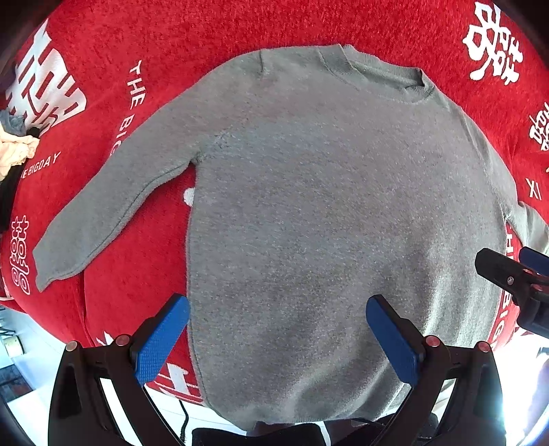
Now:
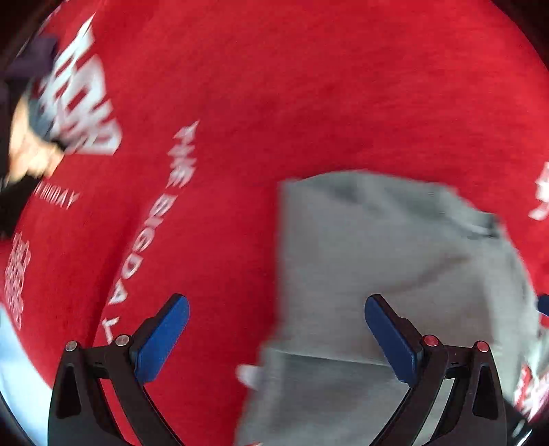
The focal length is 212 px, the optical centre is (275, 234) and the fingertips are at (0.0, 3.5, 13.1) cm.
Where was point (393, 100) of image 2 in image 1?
out of view
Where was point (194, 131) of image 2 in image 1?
[140, 67]
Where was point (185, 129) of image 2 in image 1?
[133, 67]
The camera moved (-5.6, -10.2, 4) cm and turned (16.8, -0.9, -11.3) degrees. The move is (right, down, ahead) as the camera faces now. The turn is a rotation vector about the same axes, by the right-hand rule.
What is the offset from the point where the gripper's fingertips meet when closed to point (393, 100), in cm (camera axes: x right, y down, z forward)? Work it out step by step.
Same point in image 1: out of view, so can't triangulate
Depth: about 15.7 cm
Right of the camera: about 11.9 cm
Down from the camera: about -13.5 cm
Offset = (right, down, depth) - fingertips = (11.9, -13.5, 15.7) - (0.0, 3.5, 13.1) = (11.9, -17.0, 2.6) cm
Between the fingers? no
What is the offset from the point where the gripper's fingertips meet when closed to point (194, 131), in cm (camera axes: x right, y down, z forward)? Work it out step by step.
Same point in image 1: (140, 67)
Lens distortion: too large to triangulate
Depth: about 25.6 cm
Right of the camera: about -11.3 cm
Down from the camera: about -14.3 cm
Offset = (right, down, depth) - fingertips = (-11.3, -14.3, 25.6) - (0.0, 3.5, 13.1) = (-11.3, -17.8, 12.5) cm
Between the fingers? no
